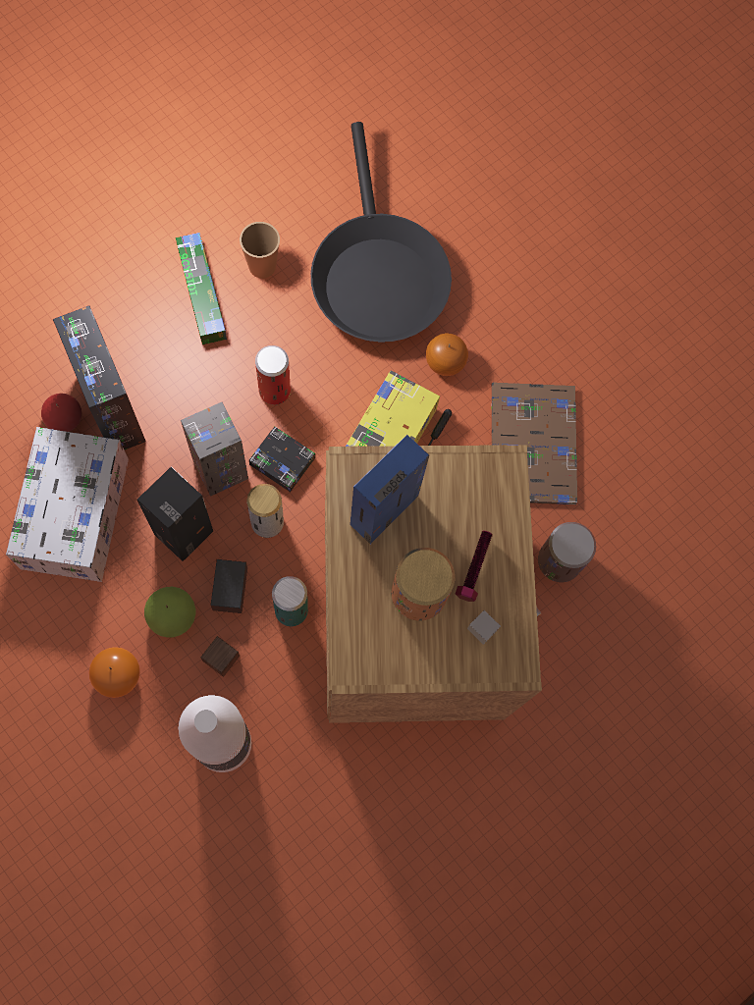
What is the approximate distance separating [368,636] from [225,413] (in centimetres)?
44.6

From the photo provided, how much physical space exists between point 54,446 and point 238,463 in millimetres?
287

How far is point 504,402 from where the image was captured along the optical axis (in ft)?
6.85

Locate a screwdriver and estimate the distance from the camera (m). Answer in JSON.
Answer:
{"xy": [440, 425], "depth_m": 2.070}

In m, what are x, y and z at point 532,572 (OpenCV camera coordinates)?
(0.209, 0.094, 1.667)

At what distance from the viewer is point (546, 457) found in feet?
6.77

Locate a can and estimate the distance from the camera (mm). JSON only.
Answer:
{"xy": [290, 601], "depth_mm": 1852}

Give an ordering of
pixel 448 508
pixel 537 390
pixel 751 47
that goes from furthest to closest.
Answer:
pixel 751 47 → pixel 537 390 → pixel 448 508

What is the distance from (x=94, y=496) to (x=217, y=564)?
0.714 ft

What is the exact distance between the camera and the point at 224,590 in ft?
6.38

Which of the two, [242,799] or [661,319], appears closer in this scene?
[242,799]

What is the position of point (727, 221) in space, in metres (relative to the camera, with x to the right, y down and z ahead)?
(0.626, -0.503, 2.218)

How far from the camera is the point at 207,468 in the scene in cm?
190.0

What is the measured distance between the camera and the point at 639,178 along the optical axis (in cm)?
223.4

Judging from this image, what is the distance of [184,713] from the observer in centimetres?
169.7

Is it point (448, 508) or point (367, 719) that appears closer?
point (448, 508)

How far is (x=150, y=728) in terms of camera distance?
1.92 m

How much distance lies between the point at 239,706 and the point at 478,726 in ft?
1.24

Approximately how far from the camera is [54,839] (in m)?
1.87
